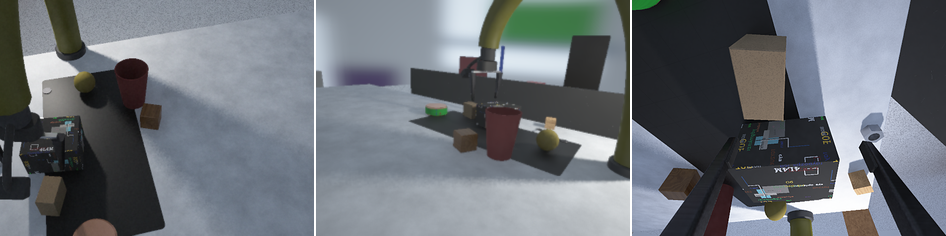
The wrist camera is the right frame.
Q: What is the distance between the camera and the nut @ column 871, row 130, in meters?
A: 0.196 meters
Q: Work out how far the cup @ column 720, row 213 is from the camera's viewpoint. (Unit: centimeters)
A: 28.2 centimeters
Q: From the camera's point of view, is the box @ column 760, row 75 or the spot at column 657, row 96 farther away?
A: The spot at column 657, row 96
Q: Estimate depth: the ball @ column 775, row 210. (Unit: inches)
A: 12.7 inches
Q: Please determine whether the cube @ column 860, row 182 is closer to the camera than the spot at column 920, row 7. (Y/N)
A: Y
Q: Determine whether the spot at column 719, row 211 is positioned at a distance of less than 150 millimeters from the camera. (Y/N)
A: N
